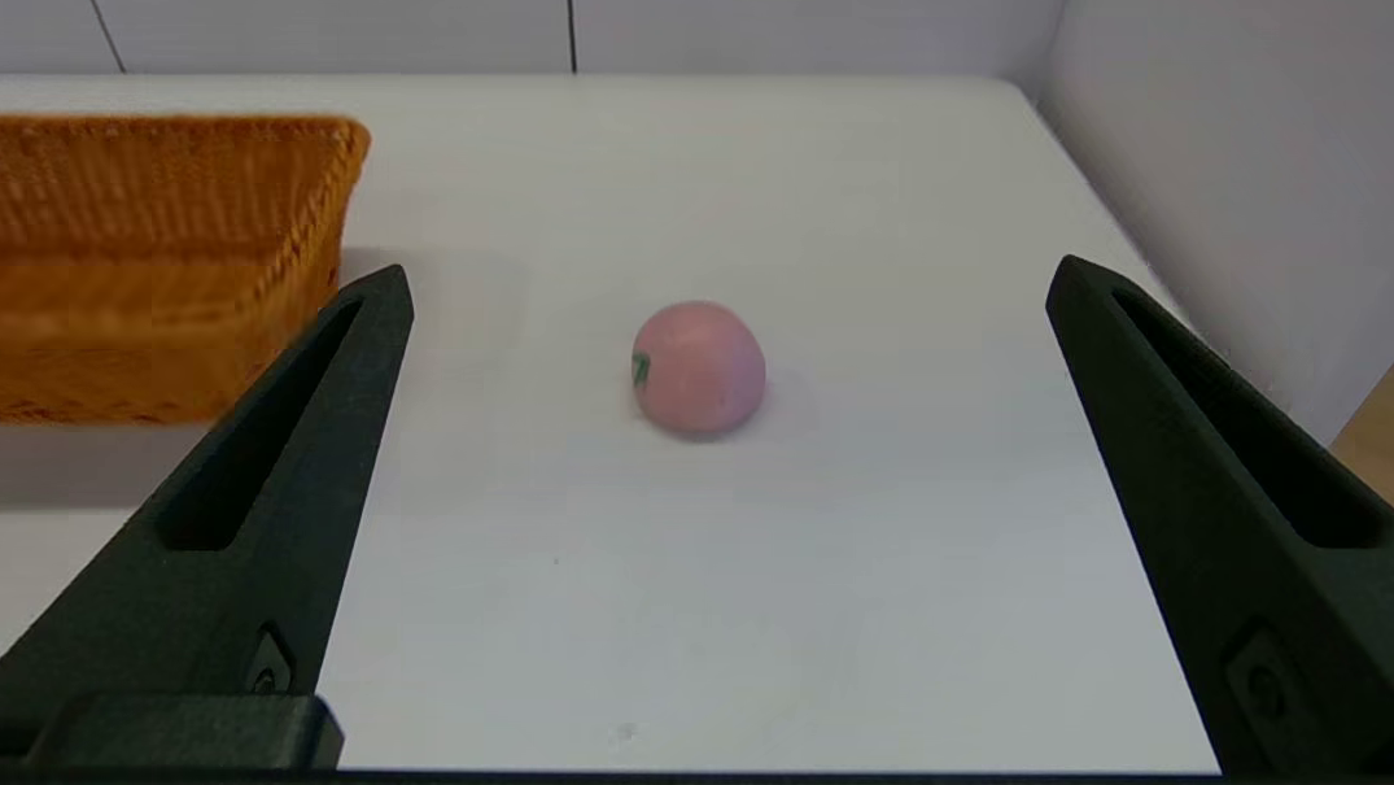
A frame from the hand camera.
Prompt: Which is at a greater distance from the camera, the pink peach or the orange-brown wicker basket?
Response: The orange-brown wicker basket

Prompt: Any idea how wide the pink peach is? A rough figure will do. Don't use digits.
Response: Fifty-eight millimetres

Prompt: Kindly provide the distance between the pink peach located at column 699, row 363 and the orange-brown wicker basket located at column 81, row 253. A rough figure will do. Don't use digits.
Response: Three hundred eighty-four millimetres

